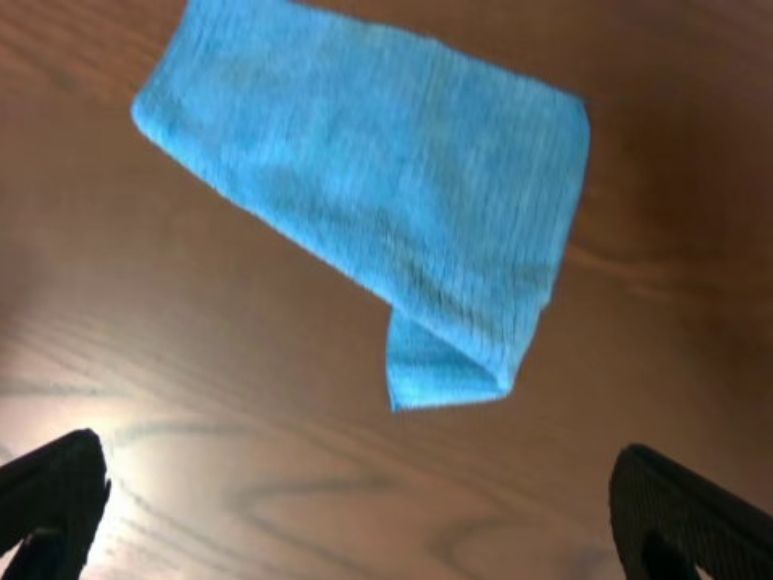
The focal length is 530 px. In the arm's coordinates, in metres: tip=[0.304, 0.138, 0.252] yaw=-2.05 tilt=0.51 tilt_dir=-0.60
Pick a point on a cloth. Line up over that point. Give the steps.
Cloth: pixel (401, 152)
Spot straight below the gripper: (330, 371)
Offset right in the picture ≈ 0.043 m
Offset up in the picture ≈ 0.144 m
Picture right, in the arm's axes = (cos(yaw), sin(yaw)) = (cos(-2.05), sin(-2.05)) = (-0.461, -0.887)
Picture up, in the arm's axes = (-sin(yaw), cos(yaw)) = (0.887, -0.461)
Move = offset right · picture right + offset up · picture up = 0.043 · (-0.461, -0.887) + 0.144 · (0.887, -0.461) = (0.108, -0.105) m
Goal = tip + move = (0.304, 0.138) + (0.108, -0.105) = (0.412, 0.033) m
Length of the move = √(0.108² + (-0.105)²) = 0.151 m
Lined up before moving (within 0.02 m)? 0.151 ≥ 0.02, so no
